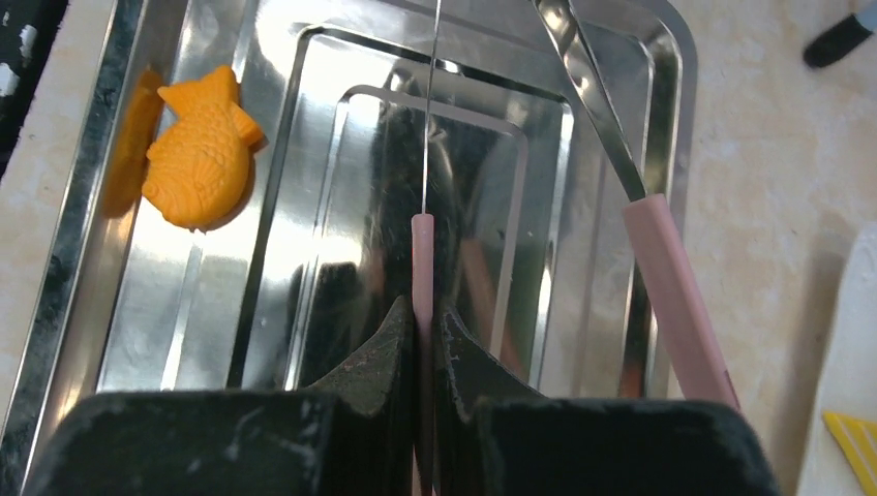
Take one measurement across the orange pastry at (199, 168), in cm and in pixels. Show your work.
Physical span ≈ 6.3 cm
Endpoints: (189, 227), (218, 67)
Apparent span = √((218 − 189)² + (227 − 67)²) = 163 px
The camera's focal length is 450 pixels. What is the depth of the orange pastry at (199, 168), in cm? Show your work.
Distance = focal length × physical span / apparent span = 450 × 6.3 / 163 = 17.4 cm
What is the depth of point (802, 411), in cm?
24.9
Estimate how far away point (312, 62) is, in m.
0.190
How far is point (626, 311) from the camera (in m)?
0.221
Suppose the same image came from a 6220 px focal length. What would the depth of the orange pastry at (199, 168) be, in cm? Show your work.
Distance = focal length × physical span / apparent span = 6220 × 6.3 / 163 = 240.4 cm
